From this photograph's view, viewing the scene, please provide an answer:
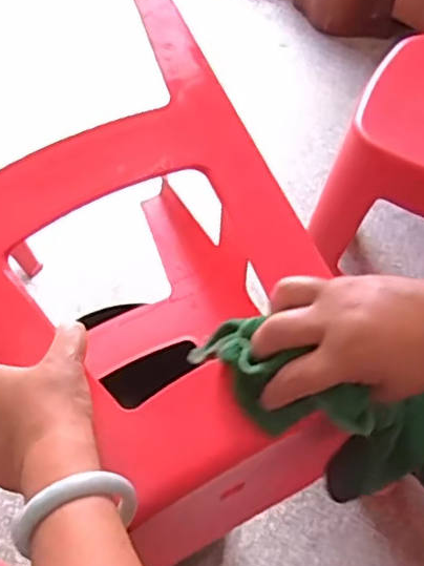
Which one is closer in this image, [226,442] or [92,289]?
[226,442]

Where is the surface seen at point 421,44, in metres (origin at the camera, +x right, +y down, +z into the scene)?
(0.294, -0.337, 0.977)

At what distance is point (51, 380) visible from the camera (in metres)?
0.430

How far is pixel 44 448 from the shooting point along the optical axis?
393 millimetres

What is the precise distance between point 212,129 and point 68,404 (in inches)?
11.54

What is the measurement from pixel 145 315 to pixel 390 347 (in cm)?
48.3

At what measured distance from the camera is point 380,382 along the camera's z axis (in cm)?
42.3

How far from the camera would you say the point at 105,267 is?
52.60 inches

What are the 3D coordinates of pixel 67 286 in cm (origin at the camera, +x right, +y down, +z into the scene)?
(-29.7, 0.7, 132.4)

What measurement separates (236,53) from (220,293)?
1.304m

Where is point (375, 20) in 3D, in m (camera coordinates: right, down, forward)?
(0.424, -0.688, 1.801)

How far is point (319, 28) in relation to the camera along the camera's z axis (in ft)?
6.160

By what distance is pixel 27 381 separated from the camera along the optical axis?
0.431 meters

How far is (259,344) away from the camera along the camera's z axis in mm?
442

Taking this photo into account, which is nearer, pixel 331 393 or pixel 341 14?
pixel 331 393

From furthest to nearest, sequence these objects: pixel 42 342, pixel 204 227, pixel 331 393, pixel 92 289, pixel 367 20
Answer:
pixel 367 20 → pixel 92 289 → pixel 204 227 → pixel 42 342 → pixel 331 393

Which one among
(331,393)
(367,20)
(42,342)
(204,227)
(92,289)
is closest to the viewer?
(331,393)

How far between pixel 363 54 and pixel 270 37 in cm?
27.1

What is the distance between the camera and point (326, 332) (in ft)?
1.381

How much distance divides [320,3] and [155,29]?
4.389 feet

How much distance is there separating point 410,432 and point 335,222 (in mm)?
513

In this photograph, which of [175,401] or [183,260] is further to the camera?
[183,260]

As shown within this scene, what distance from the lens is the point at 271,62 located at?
1866mm
